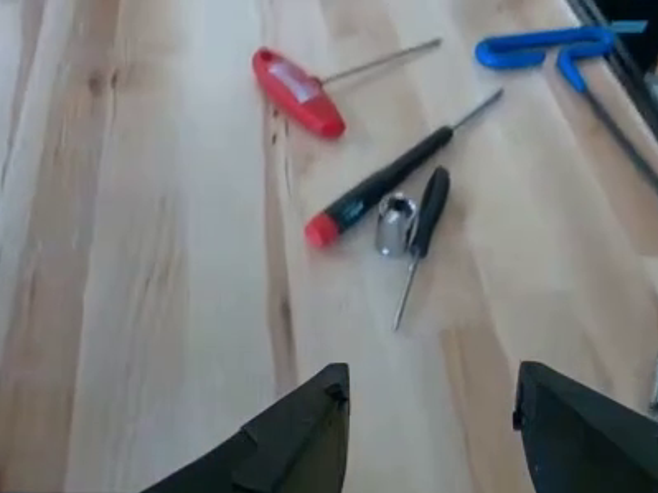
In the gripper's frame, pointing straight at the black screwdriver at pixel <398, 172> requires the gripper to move up.
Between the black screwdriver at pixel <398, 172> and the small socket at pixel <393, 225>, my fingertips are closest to the small socket.
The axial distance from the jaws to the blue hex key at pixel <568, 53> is 29 cm.
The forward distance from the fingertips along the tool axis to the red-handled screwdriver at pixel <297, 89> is 22 cm.
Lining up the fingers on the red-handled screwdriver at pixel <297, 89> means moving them 6 cm left and 6 cm up.
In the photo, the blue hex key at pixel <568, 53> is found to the right of the gripper.
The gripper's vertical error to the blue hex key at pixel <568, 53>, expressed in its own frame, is 9 cm up.
